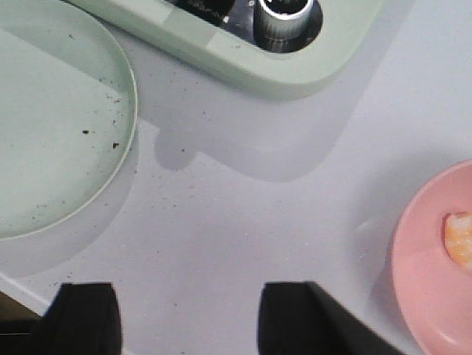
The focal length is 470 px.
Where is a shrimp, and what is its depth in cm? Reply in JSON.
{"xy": [464, 250], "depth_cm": 28.8}
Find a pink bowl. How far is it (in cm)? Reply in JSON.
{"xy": [441, 295], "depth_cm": 29.0}
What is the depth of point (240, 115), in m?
0.340
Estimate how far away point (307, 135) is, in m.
0.335
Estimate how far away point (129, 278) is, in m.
0.313
